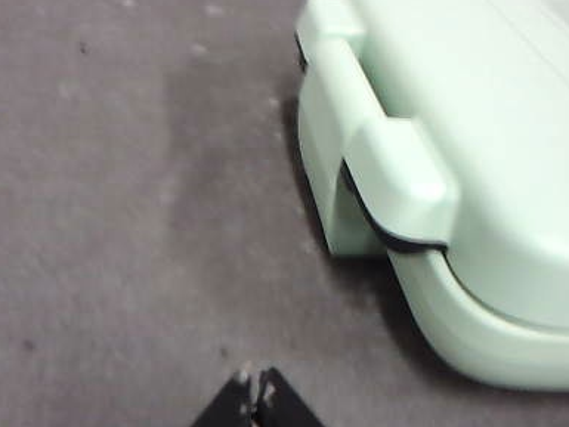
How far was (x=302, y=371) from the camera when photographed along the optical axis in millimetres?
258

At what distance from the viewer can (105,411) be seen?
22.8 centimetres

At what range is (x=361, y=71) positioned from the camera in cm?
30.6

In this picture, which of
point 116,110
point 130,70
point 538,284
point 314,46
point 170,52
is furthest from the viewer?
point 170,52

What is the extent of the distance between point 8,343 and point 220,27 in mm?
314

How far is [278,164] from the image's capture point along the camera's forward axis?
36.3 cm

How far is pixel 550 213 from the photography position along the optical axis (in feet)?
0.704

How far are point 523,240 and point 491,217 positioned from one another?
0.043 ft

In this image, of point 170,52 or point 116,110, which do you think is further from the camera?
point 170,52

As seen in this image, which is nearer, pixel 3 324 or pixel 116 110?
pixel 3 324

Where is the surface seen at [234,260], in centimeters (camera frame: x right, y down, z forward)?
(-2.2, 2.1, 29.8)

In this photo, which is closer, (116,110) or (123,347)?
(123,347)

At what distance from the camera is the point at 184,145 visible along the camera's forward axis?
1.187 ft

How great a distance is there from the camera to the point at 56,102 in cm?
37.3

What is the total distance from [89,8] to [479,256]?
367mm

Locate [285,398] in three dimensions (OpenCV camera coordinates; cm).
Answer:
(0.0, 2.9, 10.6)

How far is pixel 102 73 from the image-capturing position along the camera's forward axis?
40.8 cm

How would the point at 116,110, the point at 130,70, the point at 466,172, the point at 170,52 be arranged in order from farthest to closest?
the point at 170,52 > the point at 130,70 > the point at 116,110 > the point at 466,172

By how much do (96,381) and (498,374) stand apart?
0.141 metres

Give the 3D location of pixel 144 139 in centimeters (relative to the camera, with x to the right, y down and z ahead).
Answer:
(-7.6, -4.0, 36.0)

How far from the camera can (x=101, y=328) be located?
25.6 cm

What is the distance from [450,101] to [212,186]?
0.128 m

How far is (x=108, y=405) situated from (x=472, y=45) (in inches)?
8.54
